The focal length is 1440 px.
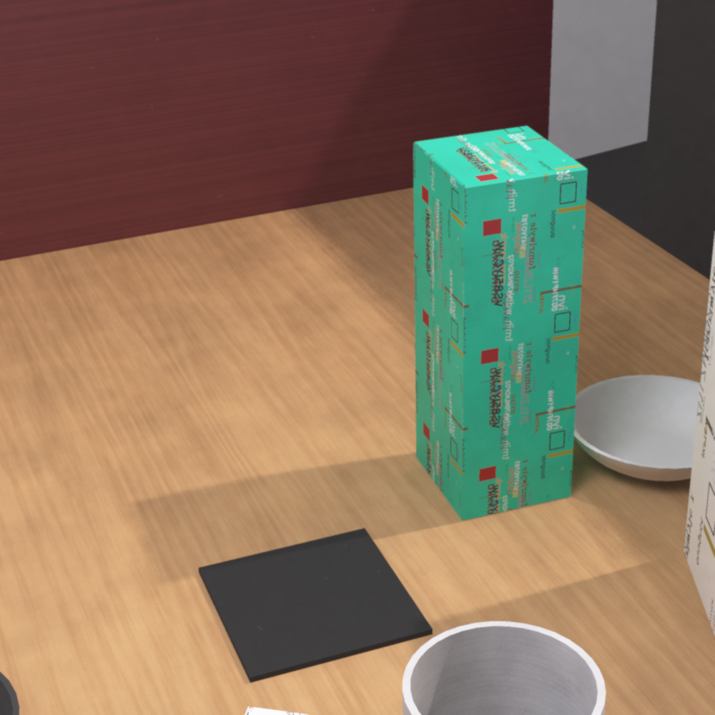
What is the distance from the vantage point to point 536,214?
29.38 inches

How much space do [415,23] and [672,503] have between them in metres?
0.546

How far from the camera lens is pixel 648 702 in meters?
0.684

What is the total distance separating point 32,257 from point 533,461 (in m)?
0.525

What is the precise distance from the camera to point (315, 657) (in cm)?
71.4

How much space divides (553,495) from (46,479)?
305 millimetres

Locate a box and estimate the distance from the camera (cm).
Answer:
(497,317), 76.7 cm

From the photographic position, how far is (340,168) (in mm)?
1246

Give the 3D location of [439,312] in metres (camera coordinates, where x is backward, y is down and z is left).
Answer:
(-0.795, -0.025, -0.045)

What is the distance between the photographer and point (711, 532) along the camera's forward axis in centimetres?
72.6

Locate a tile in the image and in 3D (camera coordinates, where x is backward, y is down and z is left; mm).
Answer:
[312,604], at (-752, 129, 24)

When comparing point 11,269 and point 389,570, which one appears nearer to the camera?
point 389,570

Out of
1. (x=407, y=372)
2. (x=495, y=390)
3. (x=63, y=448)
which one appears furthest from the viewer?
(x=407, y=372)

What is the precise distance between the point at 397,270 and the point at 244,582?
1.356 ft

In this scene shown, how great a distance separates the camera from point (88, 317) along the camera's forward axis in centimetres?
106.7

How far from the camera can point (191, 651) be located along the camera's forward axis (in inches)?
28.59

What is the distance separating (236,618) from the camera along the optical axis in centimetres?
74.3

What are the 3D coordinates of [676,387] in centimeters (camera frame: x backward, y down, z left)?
(-90.8, 1.9, -20.2)

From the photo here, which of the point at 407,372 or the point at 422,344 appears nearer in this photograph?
the point at 422,344
